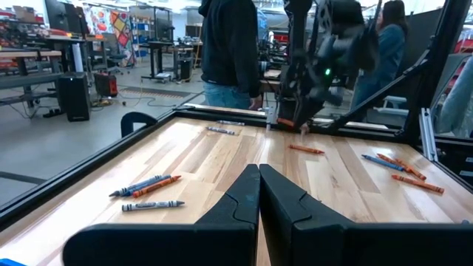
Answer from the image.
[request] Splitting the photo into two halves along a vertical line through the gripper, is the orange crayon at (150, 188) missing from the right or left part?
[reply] right
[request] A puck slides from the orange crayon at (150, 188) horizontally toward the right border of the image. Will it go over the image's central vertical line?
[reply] yes
